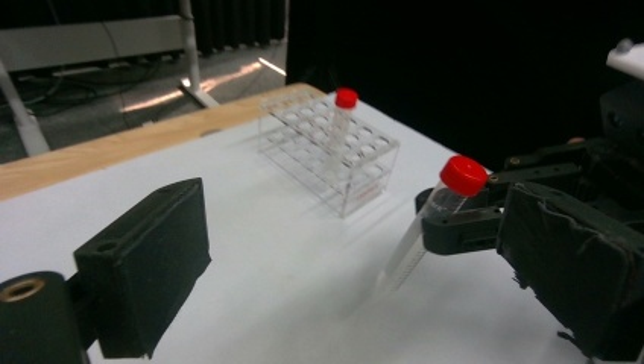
For a 1.7 inches opening, is the red cap at x=464, y=175 narrow enough? Yes
